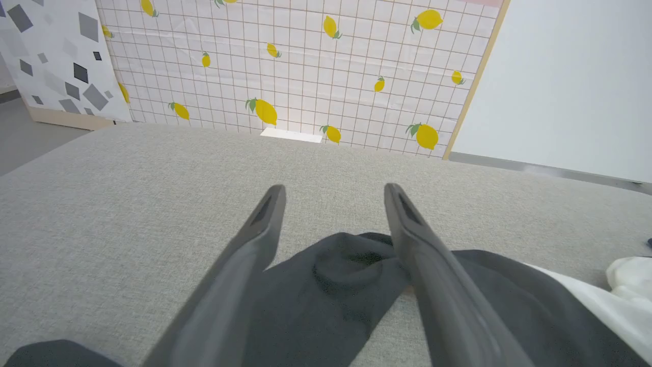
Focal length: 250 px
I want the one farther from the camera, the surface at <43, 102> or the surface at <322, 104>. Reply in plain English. The surface at <43, 102> is the farther one.
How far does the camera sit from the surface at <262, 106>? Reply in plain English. I'd estimate 88.2cm.
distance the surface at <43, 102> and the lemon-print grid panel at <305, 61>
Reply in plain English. Around 112.8cm.
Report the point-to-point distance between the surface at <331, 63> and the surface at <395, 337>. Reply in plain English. That's roughly 75.9cm.
